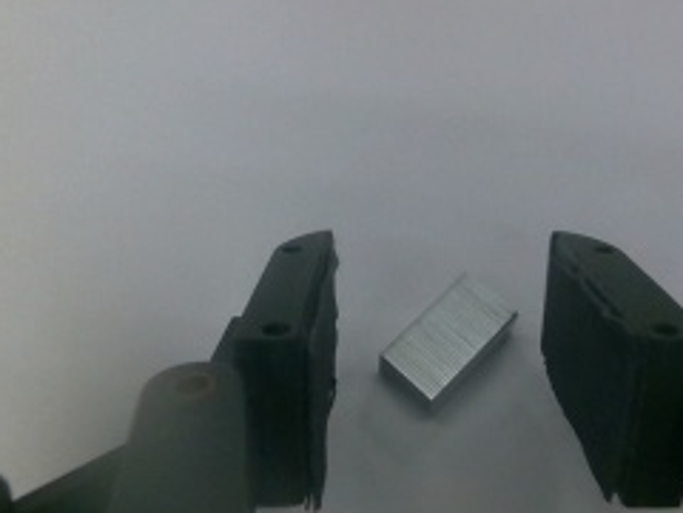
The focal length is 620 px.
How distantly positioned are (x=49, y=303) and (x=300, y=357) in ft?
0.25

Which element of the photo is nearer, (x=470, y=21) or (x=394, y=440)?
(x=394, y=440)

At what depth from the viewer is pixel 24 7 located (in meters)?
0.18

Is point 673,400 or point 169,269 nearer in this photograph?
point 673,400

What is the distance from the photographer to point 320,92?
15.7 centimetres

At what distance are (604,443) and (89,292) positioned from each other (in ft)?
0.33

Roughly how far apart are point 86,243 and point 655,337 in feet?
0.37

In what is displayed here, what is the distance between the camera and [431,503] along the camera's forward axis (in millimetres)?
103

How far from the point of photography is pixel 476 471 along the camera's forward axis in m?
0.10

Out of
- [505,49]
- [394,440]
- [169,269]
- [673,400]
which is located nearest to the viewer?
[673,400]

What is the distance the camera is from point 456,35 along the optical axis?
0.17m

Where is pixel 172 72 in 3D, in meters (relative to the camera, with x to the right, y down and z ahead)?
(-0.044, -0.048, 0.163)

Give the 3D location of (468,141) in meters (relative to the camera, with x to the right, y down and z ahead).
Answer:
(0.031, -0.028, 0.147)

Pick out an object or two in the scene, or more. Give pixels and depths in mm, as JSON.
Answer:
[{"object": "white table", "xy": [66, 72], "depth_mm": 165}]

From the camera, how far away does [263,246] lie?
0.13m

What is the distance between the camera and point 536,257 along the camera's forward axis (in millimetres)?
128

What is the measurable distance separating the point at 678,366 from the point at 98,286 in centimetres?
10.7

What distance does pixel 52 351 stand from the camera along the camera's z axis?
121 mm
